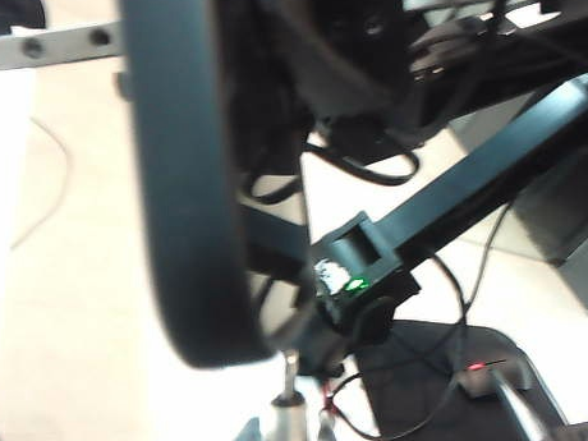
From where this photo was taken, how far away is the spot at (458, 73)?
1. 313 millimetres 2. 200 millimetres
1.
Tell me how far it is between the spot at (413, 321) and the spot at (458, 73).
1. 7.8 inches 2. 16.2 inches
2.
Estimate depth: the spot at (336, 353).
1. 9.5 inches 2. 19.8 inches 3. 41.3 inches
2.
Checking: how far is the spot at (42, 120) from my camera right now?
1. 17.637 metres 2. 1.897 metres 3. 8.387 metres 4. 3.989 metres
2.
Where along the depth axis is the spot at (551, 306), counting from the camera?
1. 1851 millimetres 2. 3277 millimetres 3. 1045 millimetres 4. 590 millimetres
2.
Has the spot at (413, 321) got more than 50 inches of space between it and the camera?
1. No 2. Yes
1.
